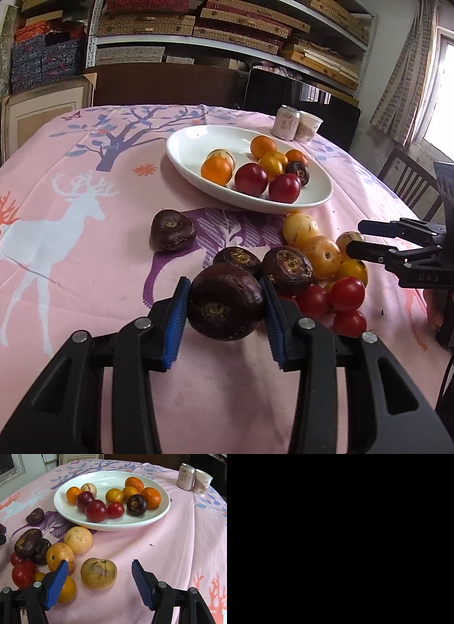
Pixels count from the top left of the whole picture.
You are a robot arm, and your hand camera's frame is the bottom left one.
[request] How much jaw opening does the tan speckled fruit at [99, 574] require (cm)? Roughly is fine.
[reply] 4
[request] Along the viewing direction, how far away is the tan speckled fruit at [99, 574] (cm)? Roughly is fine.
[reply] 11
